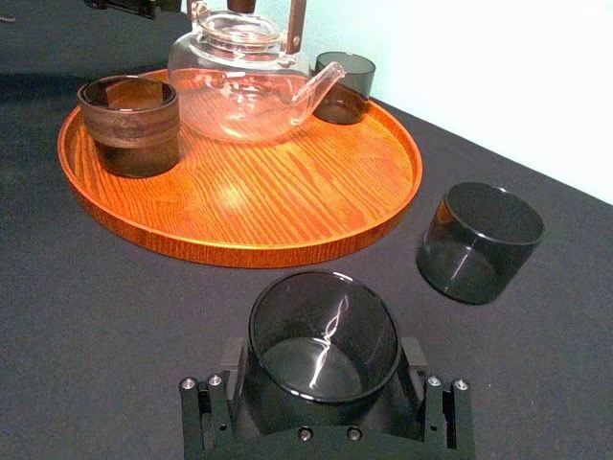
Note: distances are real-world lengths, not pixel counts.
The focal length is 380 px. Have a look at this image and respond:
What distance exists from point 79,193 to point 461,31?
1.380 ft

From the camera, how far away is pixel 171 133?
0.299 meters

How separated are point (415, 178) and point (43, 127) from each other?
0.351 metres

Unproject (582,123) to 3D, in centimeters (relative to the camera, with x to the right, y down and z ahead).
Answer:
(28.0, -11.5, 38.1)

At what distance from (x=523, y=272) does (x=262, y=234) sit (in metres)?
0.203

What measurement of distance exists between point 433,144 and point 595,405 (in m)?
0.305

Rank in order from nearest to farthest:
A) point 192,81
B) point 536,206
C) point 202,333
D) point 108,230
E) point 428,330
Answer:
point 202,333 → point 428,330 → point 108,230 → point 192,81 → point 536,206

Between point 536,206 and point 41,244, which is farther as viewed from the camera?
point 536,206

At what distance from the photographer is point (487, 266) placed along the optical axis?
23.5 centimetres

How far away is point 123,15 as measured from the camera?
63.6 cm

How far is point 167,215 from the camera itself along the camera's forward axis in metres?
0.278

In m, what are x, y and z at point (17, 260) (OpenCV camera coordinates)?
(-0.183, 0.015, 0.236)

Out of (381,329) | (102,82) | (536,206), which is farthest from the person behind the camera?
(536,206)

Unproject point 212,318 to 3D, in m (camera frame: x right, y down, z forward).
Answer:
(-0.057, 0.049, 0.223)

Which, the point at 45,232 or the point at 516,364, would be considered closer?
the point at 516,364

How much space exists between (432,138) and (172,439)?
1.337 ft

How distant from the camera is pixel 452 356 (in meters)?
0.226

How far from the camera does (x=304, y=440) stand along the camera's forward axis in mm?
120

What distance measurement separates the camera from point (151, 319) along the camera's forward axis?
0.217 meters

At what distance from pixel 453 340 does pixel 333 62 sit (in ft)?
0.799

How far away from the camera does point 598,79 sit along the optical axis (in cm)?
35.9

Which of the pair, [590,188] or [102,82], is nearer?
[102,82]

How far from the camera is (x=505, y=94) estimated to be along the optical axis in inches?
16.52
